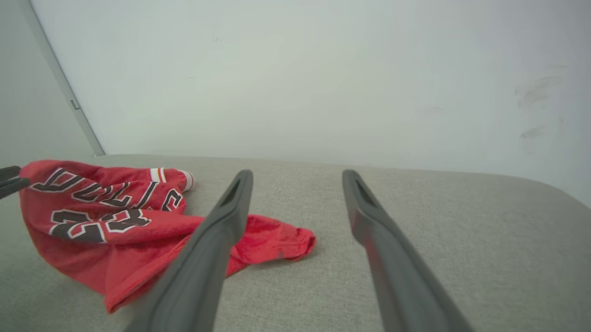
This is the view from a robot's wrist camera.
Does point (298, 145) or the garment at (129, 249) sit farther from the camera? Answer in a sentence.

It would be point (298, 145).

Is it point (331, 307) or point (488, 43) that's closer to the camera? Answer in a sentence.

I'd say point (331, 307).

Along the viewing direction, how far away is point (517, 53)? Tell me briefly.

Maybe 41.9 centimetres.

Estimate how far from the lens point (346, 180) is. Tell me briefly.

Maybe 9.9 centimetres.

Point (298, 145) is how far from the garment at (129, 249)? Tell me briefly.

Approximately 47.4 centimetres.

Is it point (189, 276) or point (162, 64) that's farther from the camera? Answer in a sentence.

My answer is point (162, 64).

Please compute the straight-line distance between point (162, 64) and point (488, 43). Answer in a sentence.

I get 79.4 centimetres.

